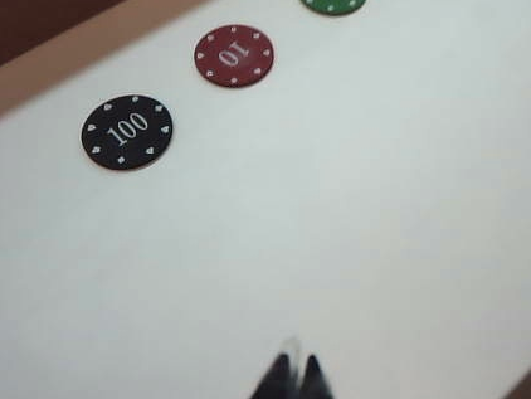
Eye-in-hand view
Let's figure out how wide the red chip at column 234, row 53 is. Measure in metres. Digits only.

0.038

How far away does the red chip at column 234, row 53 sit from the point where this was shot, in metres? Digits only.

0.280

